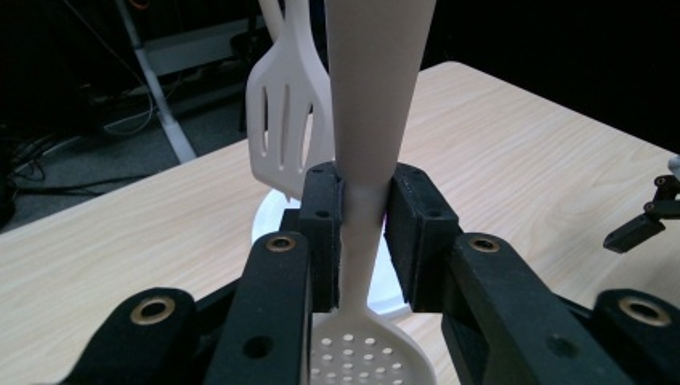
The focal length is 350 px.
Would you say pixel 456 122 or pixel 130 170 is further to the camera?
pixel 130 170

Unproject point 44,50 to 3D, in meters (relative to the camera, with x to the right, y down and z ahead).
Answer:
(-1.031, -0.497, 1.206)

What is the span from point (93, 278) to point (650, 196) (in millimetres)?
608

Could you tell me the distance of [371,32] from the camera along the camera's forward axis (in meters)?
0.064

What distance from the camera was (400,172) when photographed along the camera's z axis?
0.336 ft

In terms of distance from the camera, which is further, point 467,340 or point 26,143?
point 26,143

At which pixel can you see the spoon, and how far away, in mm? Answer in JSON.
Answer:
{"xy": [369, 145], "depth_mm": 87}

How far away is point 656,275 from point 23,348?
56.6 centimetres

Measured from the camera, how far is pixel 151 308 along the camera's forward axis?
0.061m

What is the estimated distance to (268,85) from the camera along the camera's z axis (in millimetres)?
228

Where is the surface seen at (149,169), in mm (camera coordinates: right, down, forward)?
(-794, -99, 1452)

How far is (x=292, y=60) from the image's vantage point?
0.689 feet

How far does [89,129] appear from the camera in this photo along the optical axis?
56.86 inches

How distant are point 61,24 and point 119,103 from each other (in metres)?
0.440

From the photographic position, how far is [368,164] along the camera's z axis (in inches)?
3.60

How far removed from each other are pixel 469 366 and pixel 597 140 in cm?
54.1

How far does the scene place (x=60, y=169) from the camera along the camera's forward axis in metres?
1.461
